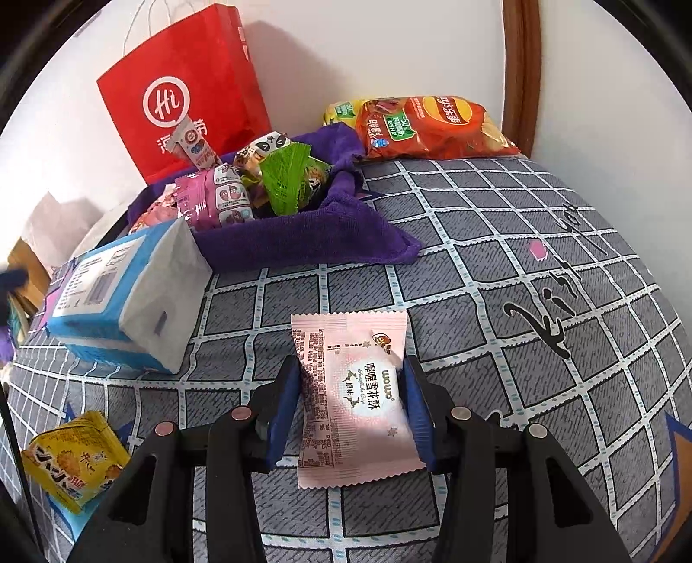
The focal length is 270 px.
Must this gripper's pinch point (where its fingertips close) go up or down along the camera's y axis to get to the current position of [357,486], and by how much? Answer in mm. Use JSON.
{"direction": "down", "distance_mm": 41}

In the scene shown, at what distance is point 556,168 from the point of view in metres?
0.340

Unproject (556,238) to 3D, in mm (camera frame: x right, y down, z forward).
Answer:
(164, -45, 164)

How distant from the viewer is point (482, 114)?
0.244m

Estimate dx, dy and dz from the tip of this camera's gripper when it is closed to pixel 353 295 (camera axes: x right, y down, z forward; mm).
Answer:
(0, -36, 26)

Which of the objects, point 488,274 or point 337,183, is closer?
point 488,274

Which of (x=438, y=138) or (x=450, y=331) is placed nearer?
(x=450, y=331)

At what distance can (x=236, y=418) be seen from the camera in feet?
0.232

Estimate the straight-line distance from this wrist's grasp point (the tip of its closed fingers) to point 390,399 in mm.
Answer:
33

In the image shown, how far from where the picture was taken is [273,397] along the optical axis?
0.084m

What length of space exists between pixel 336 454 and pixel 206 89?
16.10 inches

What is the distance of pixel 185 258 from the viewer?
14.9 cm

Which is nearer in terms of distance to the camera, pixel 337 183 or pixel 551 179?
pixel 337 183

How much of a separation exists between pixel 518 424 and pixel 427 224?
0.475 ft

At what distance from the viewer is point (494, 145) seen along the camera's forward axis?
0.819ft

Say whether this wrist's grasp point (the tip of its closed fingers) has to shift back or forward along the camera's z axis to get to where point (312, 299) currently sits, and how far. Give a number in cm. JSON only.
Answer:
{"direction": "forward", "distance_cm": 2.9}

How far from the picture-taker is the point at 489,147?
9.93 inches

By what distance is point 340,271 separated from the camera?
0.168m

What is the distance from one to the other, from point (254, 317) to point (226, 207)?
0.288ft

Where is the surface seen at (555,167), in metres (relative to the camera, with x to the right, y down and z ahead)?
(0.374, -0.232, 0.344)

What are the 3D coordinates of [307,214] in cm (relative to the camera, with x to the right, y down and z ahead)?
(-2.7, -4.8, 15.4)

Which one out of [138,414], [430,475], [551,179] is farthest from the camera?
[551,179]

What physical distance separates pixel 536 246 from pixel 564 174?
0.343m

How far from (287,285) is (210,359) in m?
0.067

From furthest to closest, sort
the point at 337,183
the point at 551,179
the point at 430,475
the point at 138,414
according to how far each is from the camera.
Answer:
the point at 551,179, the point at 337,183, the point at 138,414, the point at 430,475

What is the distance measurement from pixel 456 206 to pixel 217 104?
0.330m

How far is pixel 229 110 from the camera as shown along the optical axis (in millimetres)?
271
